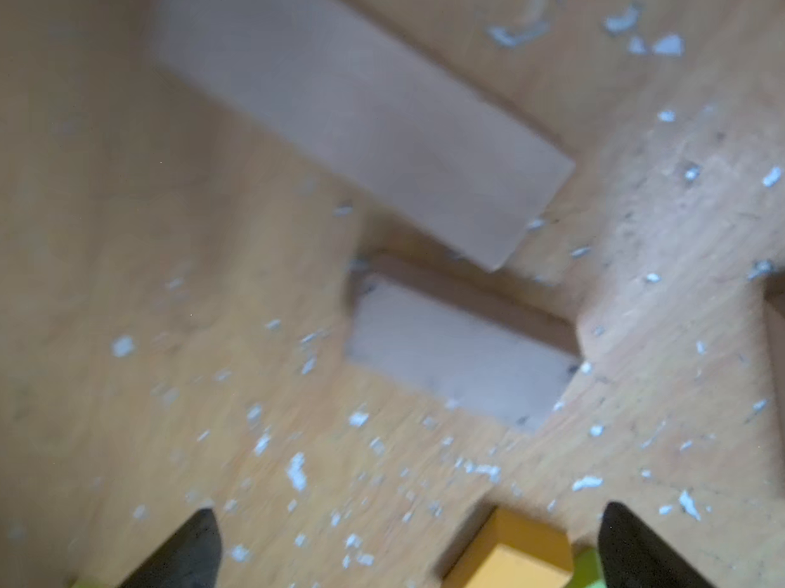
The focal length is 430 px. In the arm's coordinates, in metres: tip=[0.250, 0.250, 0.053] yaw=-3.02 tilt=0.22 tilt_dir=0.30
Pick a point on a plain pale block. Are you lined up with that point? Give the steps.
Plain pale block: pixel (471, 348)
Going straight down, the gripper lands at: (433, 383)
Error right in the picture ≈ 0.012 m
Error up in the picture ≈ 0.023 m
Picture right, in the arm's axes = (cos(yaw), sin(yaw)) = (cos(-3.02), sin(-3.02)) = (-0.993, -0.121)
Picture up, in the arm's axes = (-sin(yaw), cos(yaw)) = (0.121, -0.993)
Move = error right · picture right + error up · picture up = 0.012 · (-0.993, -0.121) + 0.023 · (0.121, -0.993) = (-0.009, -0.024) m
New position = tip + move = (0.250, 0.250) + (-0.009, -0.024) = (0.241, 0.226) m
Length of the move = √((-0.009)² + (-0.024)²) = 0.026 m
Lined up (within 0.02 m)? 0.026 ≥ 0.02, so no
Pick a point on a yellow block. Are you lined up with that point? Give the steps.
Yellow block: pixel (513, 568)
Going straight down, the gripper lands at: (433, 383)
Error right in the picture ≈ 0.033 m
Error up in the picture ≈ -0.059 m
Picture right, in the arm's axes = (cos(yaw), sin(yaw)) = (cos(-3.02), sin(-3.02)) = (-0.993, -0.121)
Picture up, in the arm's axes = (-sin(yaw), cos(yaw)) = (0.121, -0.993)
Move = error right · picture right + error up · picture up = 0.033 · (-0.993, -0.121) + (-0.059) · (0.121, -0.993) = (-0.040, 0.055) m
New position = tip + move = (0.250, 0.250) + (-0.040, 0.055) = (0.210, 0.305) m
Length of the move = √((-0.040)² + 0.055²) = 0.068 m
Lined up (within 0.02 m)? 0.068 ≥ 0.02, so no
